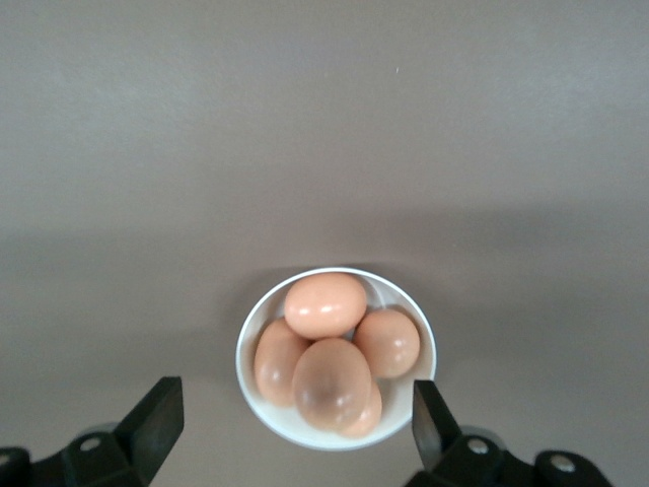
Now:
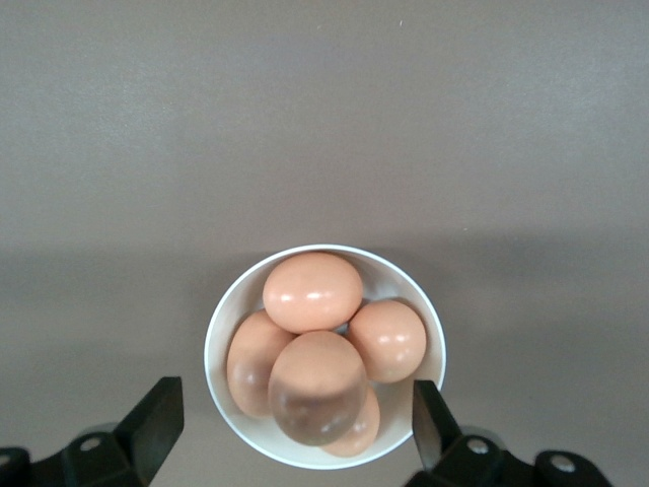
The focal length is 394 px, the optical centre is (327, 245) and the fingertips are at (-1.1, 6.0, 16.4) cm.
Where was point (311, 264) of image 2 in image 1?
[324, 283]
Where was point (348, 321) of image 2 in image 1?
[355, 327]
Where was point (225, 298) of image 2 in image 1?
[253, 312]
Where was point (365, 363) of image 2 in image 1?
[369, 363]
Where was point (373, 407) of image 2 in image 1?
[376, 397]
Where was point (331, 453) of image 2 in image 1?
[342, 436]
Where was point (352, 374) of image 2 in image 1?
[359, 374]
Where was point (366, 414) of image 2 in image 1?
[371, 404]
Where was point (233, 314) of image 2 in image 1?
[258, 321]
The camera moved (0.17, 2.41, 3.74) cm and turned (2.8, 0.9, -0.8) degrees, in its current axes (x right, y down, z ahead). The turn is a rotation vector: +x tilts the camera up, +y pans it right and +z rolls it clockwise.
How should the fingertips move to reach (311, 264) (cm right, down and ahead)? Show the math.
Match in image 1: (324, 283)
Lens distortion: small
With the camera's turn undone = (324, 283) rotated by (-2.8, -0.9, 0.8) degrees = (317, 302)
Disparity in y = 302 − 264 = 38 px
Pixels from centre = 302 − 245 = 57 px
Depth = (focal length × move down − pixels from centre × move ahead) / disparity = (394 × 2.41 − 57 × 3.74) / 38 = (949.54 − 213.18) / 38 = 736.36 / 38 = 19.4 cm
Right of the camera = (x − centre x) × depth / focal length = (311 − 327) × 19.4 / 394 = -0.8 cm
Down from the camera = (y − centre y) × depth / focal length = (264 − 245) × 19.4 / 394 = 0.9 cm
Offset = (right, down, depth) − fingertips = (-0.8, 0.9, 19.4) − (-1.1, 6.0, 16.4) = (0.3, -5.1, 3.0) cm
If I closed now, would that point be between the fingertips? no
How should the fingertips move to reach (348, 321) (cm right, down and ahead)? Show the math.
Match in image 1: (355, 327)
Lens distortion: small
With the camera's turn undone = (355, 327) rotated by (-2.8, -0.9, 0.8) degrees = (348, 348)
Disparity in y = 348 − 321 = 27 px
Pixels from centre = 348 − 245 = 103 px
Depth = (focal length × move down − pixels from centre × move ahead) / disparity = (394 × 2.41 − 103 × 3.74) / 27 = (949.54 − 385.22) / 27 = 564.32 / 27 = 20.9 cm
Right of the camera = (x − centre x) × depth / focal length = (348 − 327) × 20.9 / 394 = 1.1 cm
Down from the camera = (y − centre y) × depth / focal length = (321 − 245) × 20.9 / 394 = 4.0 cm
Offset = (right, down, depth) − fingertips = (1.1, 4.0, 20.9) − (-1.1, 6.0, 16.4) = (2.2, -2.0, 4.5) cm
If I closed now, would that point be between the fingertips? no
